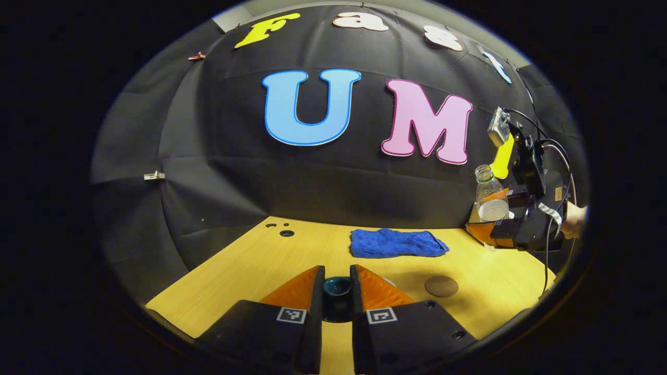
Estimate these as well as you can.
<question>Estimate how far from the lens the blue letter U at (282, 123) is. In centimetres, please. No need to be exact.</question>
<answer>Approx. 50 centimetres.</answer>
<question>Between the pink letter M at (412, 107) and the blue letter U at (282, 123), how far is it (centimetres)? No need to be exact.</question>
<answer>Approx. 44 centimetres.</answer>
